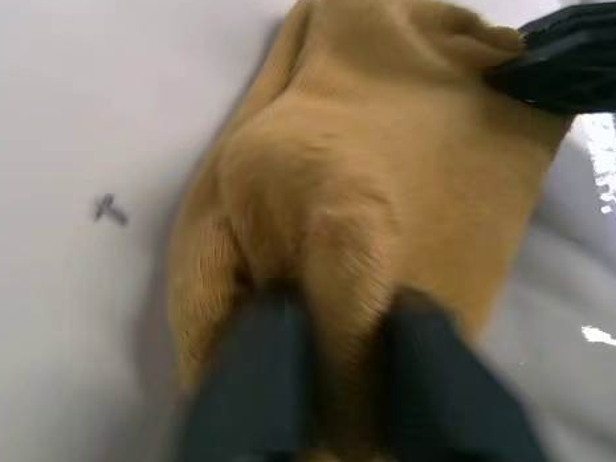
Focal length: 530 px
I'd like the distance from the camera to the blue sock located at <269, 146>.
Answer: not found
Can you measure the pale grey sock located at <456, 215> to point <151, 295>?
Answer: no pale grey sock in this image
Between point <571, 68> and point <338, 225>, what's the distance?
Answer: approximately 12.4 centimeters
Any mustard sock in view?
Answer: yes
